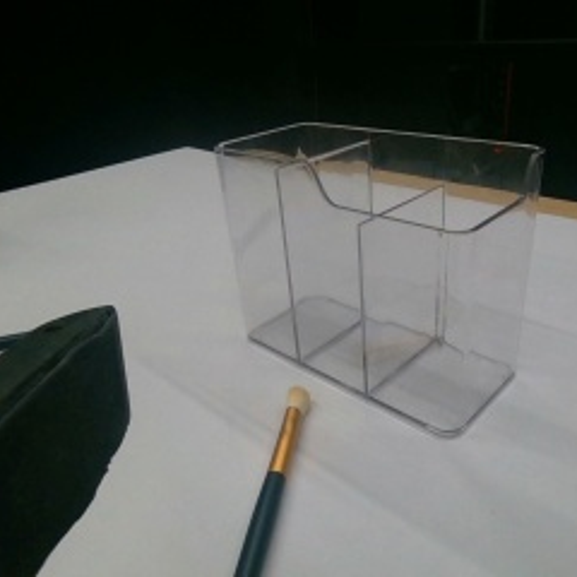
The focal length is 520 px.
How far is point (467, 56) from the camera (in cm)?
116.0
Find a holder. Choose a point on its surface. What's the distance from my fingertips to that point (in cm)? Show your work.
Where the fingertips would meet: pixel (374, 318), depth ~ 11.2 cm
Holder: pixel (381, 217), depth ~ 17.9 cm
Forward = object depth - fingertip depth = 17.9 - 11.2 = 6.7 cm
Right of the fingertips ~ 0.7 cm
Down from the fingertips ~ -3.1 cm
Straight-line distance = sqrt(forward**2 + right**2 + down**2) = sqrt(6.7**2 + 0.7**2 + (-3.1)**2) = 7.4 cm
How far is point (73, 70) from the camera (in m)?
0.984
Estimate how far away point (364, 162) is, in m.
0.243
